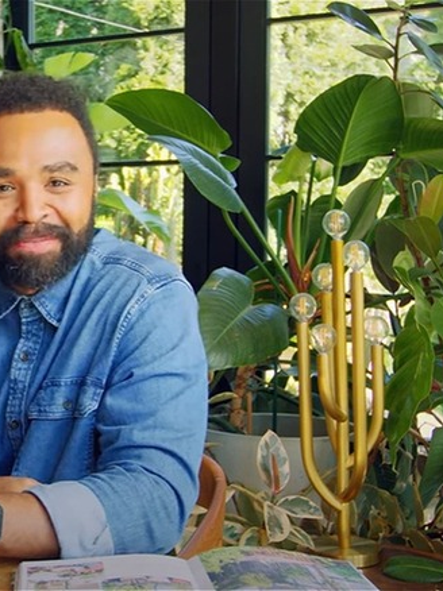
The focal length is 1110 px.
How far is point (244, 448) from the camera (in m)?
2.258
